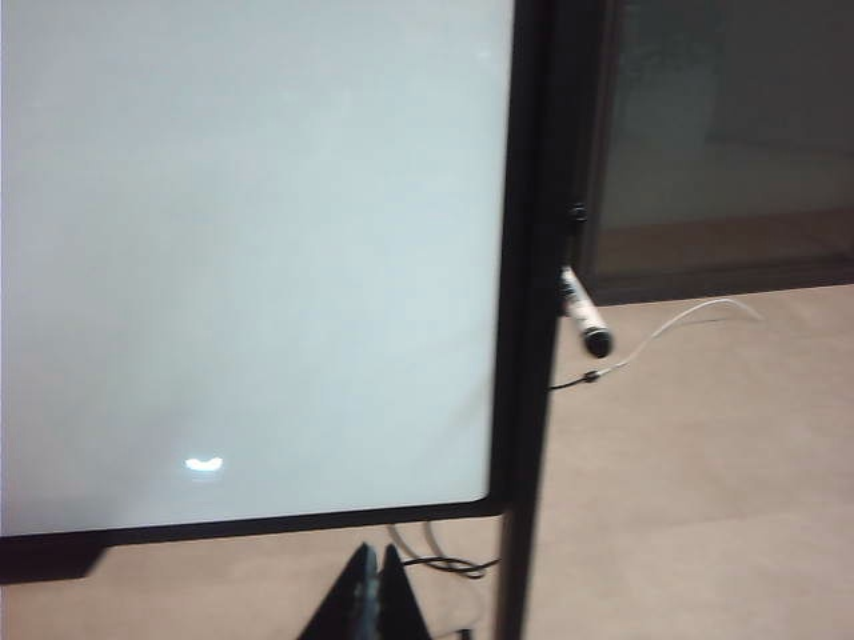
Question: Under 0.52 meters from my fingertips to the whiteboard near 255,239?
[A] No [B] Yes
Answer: B

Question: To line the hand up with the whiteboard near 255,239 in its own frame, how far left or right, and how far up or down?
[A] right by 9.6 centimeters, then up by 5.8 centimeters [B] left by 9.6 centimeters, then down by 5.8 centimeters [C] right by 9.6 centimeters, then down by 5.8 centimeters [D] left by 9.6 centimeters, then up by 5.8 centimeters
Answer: B

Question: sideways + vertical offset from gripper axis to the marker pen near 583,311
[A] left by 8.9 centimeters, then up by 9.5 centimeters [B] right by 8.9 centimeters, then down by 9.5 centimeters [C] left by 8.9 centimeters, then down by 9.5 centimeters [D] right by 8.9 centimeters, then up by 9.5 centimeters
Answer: B

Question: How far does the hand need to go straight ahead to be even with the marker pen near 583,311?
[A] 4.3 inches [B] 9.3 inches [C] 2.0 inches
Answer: B

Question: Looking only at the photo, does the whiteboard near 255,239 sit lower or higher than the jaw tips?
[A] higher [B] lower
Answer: A

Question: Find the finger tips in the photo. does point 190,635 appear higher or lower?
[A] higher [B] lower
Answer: B

